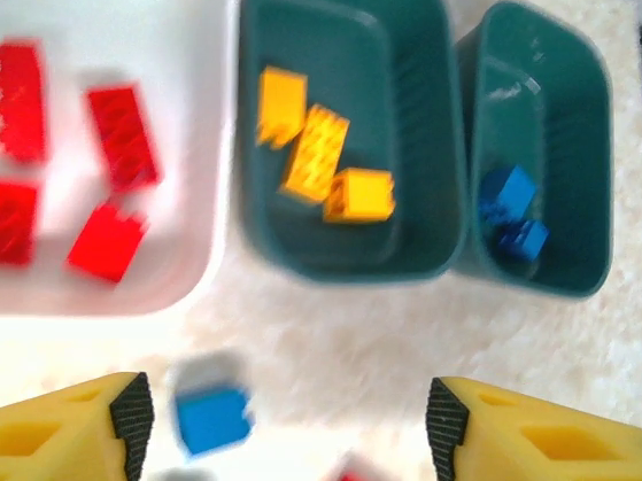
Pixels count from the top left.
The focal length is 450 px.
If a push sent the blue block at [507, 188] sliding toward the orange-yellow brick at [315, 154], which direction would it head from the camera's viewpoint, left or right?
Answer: Left
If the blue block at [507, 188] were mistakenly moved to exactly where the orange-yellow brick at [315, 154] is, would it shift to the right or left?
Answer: Left
